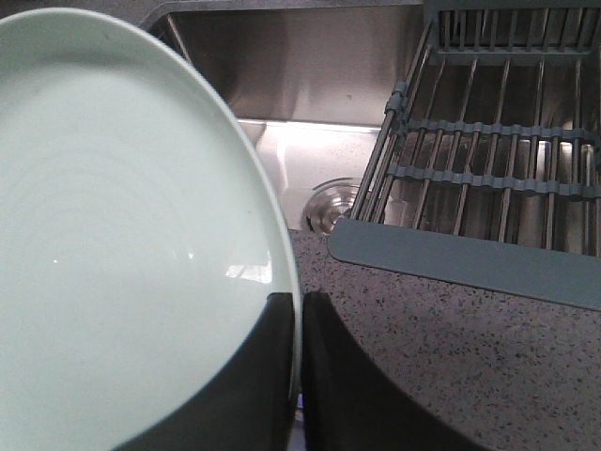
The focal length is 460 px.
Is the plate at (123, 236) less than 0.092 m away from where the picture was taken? no
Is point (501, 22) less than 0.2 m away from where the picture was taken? no
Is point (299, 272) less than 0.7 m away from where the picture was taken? yes
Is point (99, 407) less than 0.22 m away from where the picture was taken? yes
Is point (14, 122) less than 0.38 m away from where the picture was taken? yes
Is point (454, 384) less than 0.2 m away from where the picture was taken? no
